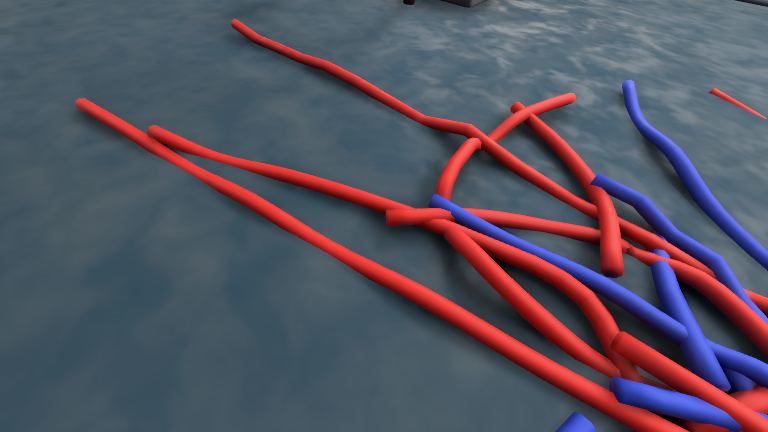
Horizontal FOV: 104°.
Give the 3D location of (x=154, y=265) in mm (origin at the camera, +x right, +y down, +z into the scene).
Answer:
(-132, 28, 174)

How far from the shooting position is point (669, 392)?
0.135 meters

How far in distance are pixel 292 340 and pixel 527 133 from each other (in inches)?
10.44

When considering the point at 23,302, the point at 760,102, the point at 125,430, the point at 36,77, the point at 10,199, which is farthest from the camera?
the point at 760,102

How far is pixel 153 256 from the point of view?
17.8 cm

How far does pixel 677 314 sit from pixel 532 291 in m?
0.074

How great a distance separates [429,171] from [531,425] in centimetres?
17.0

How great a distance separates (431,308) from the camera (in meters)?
0.161

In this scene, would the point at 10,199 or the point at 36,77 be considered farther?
the point at 36,77

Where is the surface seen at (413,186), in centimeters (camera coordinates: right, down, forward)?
(2.2, -2.2, 22.9)

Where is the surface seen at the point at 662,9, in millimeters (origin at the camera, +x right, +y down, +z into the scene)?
(551, -409, 600)

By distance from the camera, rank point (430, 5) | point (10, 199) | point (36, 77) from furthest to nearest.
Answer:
point (430, 5) → point (36, 77) → point (10, 199)

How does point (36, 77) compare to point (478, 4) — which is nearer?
point (36, 77)

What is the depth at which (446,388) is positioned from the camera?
0.467 ft

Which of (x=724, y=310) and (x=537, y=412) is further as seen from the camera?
(x=724, y=310)

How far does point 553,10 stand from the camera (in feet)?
1.802

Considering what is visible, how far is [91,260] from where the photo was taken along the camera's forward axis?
6.83 inches

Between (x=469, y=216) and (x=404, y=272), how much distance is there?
5.6cm

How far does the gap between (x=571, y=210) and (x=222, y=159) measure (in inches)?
10.46

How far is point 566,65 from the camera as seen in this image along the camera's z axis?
0.393 m

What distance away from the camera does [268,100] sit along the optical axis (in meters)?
0.295

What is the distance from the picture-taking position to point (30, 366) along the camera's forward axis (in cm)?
13.8

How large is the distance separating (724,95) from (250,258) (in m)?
0.540
